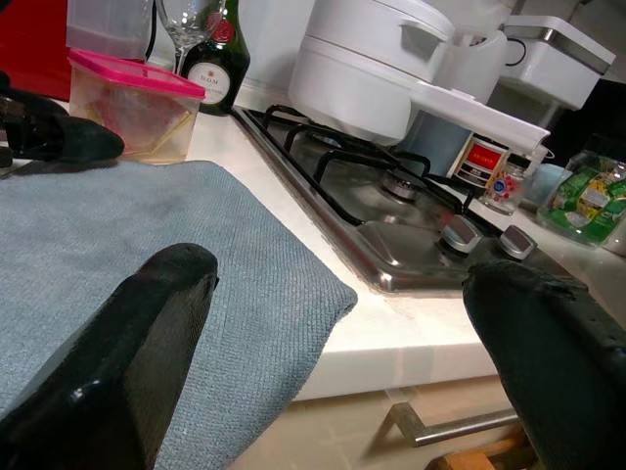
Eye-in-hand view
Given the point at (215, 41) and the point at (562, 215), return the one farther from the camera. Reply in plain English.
That would be the point at (562, 215).
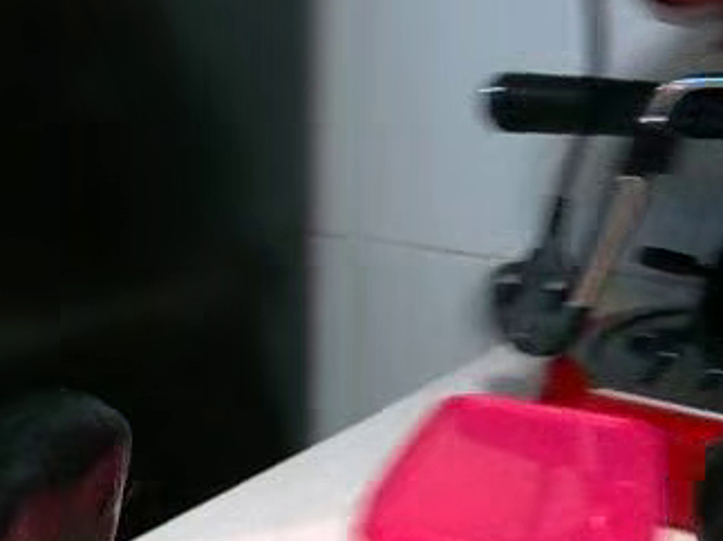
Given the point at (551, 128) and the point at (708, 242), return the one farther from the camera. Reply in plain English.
That would be the point at (708, 242).
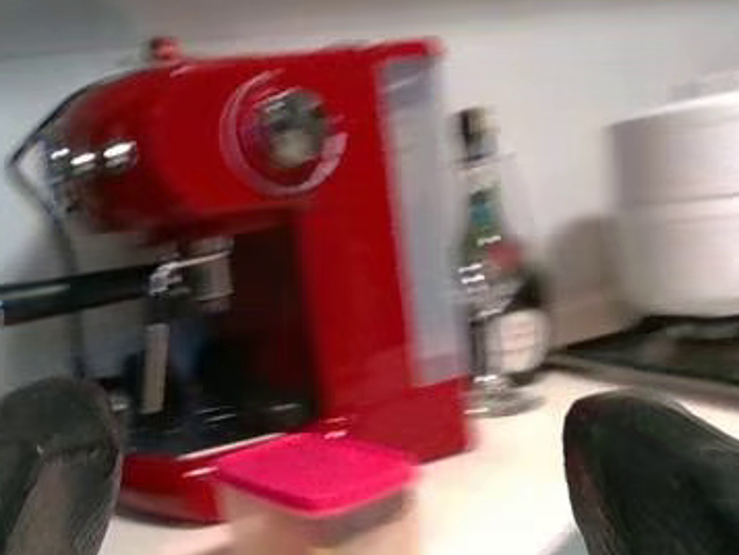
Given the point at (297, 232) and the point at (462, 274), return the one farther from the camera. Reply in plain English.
That would be the point at (462, 274).
